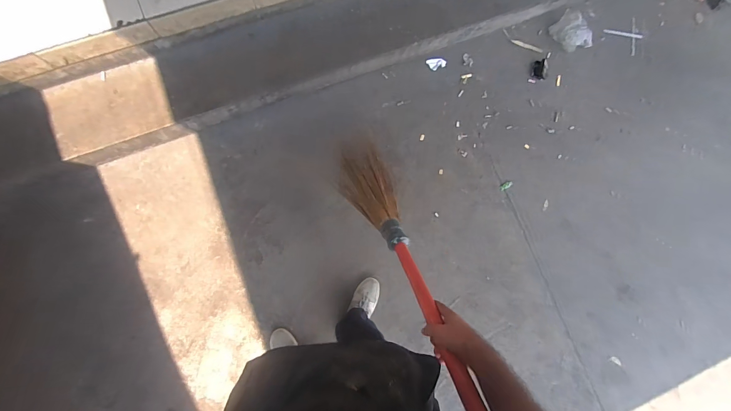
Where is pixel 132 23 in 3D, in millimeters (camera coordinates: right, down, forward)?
(-851, -665, 1196)

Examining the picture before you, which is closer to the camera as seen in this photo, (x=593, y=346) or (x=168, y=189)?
(x=168, y=189)

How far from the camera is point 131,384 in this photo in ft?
4.83

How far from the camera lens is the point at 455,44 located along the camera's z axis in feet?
5.23

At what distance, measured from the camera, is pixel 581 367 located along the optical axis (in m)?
1.57

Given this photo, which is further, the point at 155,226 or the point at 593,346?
the point at 593,346

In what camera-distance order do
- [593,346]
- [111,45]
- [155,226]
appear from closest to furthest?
[111,45]
[155,226]
[593,346]

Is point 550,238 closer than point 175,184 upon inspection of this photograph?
No

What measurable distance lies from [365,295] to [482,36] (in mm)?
1371

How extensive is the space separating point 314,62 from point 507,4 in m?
1.06

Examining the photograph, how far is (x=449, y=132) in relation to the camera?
5.340 feet

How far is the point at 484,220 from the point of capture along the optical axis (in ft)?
5.28

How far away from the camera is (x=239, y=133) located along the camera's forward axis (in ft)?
4.79

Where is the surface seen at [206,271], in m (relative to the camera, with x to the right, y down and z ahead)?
(-0.682, 0.281, 1.402)

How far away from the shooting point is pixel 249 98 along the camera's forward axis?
1443 mm

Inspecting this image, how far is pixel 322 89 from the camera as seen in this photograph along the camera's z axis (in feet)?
5.07

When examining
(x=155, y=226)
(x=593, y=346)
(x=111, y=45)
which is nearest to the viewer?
(x=111, y=45)

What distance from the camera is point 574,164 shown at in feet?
5.42

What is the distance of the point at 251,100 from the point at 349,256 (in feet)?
2.72

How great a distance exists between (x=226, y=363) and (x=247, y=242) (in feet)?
1.67

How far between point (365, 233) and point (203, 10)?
1.12 meters

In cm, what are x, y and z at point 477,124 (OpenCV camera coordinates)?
(55.8, -40.5, 162.9)

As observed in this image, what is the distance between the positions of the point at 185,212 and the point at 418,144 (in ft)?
3.66
